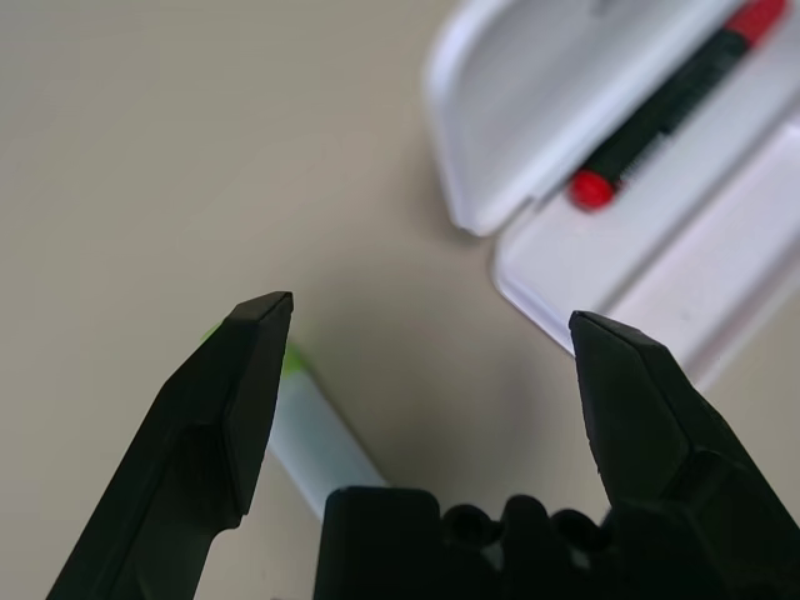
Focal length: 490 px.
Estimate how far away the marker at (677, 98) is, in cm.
18.8
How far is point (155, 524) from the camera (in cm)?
6.5
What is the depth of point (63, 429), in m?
0.202
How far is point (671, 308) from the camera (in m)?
0.177
